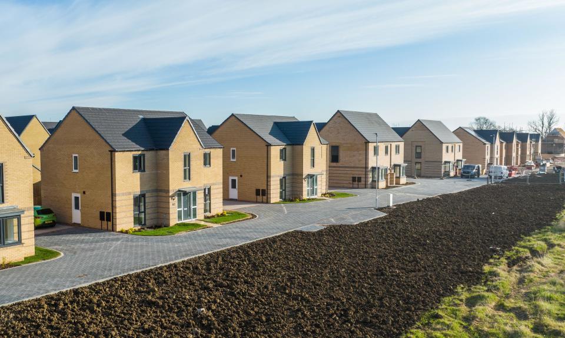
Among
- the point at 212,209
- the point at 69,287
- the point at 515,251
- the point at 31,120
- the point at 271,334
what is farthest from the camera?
the point at 31,120

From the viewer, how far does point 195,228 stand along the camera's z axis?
1117 inches

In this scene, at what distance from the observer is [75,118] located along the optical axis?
2852 cm

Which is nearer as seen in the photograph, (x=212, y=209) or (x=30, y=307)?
(x=30, y=307)

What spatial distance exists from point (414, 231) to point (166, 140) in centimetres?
1589

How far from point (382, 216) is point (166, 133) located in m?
15.6

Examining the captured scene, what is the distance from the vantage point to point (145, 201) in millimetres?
28750

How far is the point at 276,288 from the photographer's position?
17406 mm

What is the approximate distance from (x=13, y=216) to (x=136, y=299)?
8502 millimetres

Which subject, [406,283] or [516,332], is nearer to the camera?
[516,332]

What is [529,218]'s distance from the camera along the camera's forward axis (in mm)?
32094

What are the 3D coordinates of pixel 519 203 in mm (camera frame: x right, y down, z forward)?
(19632, 2846, 39094)

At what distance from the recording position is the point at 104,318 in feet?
46.5

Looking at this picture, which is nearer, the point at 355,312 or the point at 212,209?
the point at 355,312

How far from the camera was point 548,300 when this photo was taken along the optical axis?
651 inches

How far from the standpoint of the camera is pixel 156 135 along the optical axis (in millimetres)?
29984

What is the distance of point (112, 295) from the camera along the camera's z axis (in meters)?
16.1

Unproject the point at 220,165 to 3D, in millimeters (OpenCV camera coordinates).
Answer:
(-4444, -274, 33844)

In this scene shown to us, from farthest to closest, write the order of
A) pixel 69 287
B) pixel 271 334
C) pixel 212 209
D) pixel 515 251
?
pixel 212 209 > pixel 515 251 > pixel 69 287 > pixel 271 334

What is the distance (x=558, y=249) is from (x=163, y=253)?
1911 centimetres

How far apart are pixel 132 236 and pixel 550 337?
66.1ft

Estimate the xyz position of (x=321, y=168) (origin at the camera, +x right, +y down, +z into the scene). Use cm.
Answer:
(367, -3, 4434)

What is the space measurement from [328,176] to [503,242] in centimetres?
2400
